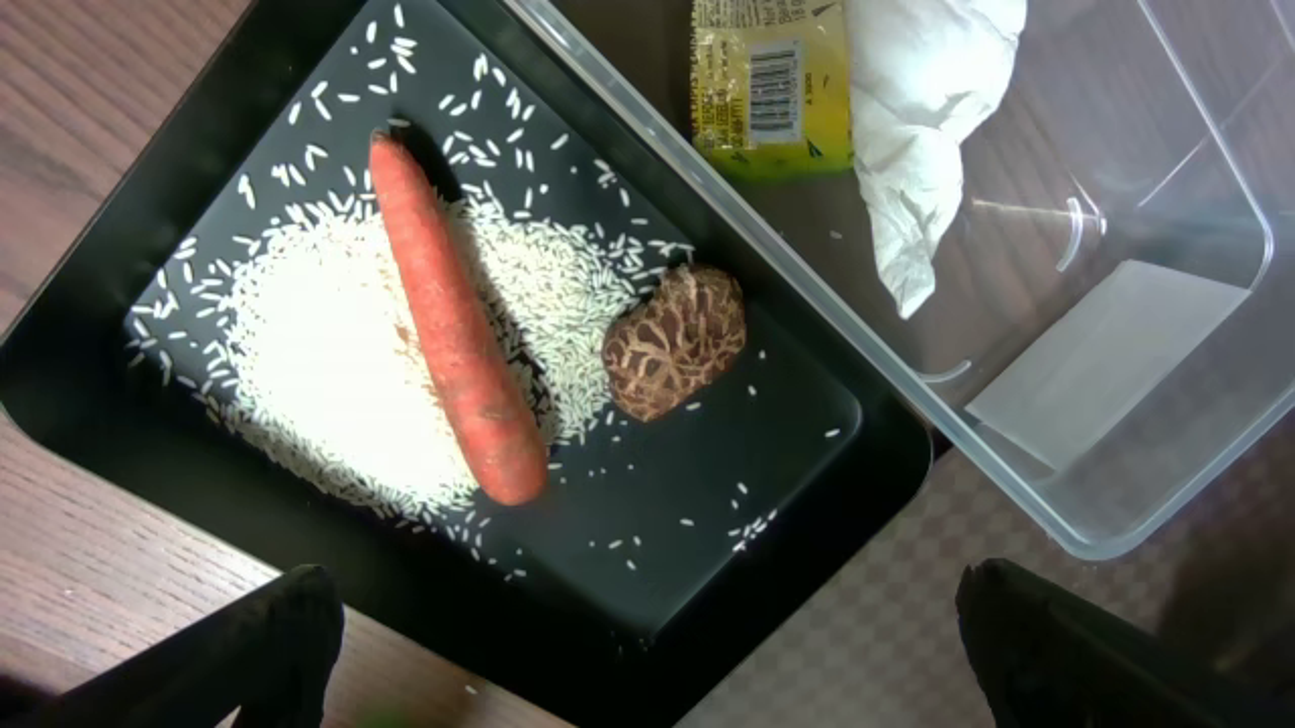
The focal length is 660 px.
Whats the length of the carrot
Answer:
13.2 cm
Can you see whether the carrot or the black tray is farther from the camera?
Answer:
the black tray
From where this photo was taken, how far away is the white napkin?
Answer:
21.7 cm
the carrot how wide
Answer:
2.3 cm
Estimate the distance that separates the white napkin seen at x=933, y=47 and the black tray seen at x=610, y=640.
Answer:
27.7 cm
